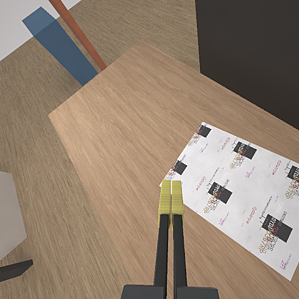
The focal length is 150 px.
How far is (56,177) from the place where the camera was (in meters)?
1.682

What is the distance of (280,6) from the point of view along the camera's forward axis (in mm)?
437

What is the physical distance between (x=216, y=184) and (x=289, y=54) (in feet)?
1.886

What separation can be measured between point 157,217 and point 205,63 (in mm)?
944

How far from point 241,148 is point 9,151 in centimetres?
261.8

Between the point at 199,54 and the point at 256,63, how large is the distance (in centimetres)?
37.5

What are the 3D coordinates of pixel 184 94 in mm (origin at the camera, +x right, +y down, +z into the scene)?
(111, -170, 472)

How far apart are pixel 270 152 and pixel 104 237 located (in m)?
1.310

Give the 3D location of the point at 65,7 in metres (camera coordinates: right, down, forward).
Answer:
(-0.546, -0.938, 1.100)

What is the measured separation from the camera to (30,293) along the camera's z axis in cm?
130.3

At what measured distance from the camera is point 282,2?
0.427 metres

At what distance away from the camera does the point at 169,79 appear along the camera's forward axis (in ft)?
1.700

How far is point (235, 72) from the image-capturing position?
766 millimetres

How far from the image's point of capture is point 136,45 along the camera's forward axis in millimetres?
657

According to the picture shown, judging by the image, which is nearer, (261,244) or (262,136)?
(261,244)

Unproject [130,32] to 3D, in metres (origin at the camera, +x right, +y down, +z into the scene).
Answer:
(-0.245, -1.694, 2.290)

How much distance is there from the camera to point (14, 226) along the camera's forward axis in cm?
150.8

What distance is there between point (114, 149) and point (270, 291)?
46.5 centimetres

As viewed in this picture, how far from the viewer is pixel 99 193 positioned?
444 mm

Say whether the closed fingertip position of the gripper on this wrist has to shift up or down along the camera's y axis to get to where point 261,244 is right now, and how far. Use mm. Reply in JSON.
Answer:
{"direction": "down", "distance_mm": 149}

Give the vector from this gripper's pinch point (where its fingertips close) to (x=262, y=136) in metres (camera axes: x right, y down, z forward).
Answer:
(0.254, -0.066, 0.205)
